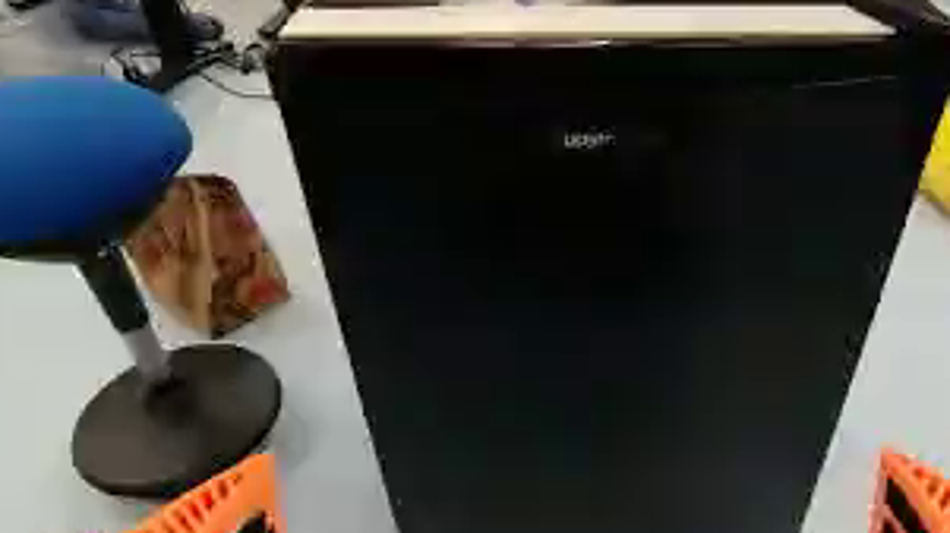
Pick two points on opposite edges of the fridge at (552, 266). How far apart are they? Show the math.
Real span ~ 44.8 cm
Edges: (323, 266), (891, 266)
Span in the image = 891 - 323 = 568 px
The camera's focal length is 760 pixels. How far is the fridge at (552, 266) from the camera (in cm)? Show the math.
Depth = focal length * real span / span in the image = 760 * 44.8 / 568 = 59.9 cm
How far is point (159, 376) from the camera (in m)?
1.144
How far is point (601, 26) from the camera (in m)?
0.514
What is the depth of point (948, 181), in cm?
170.2
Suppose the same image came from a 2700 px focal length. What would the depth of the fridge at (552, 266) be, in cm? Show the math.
Depth = focal length * real span / span in the image = 2700 * 44.8 / 568 = 213.0 cm
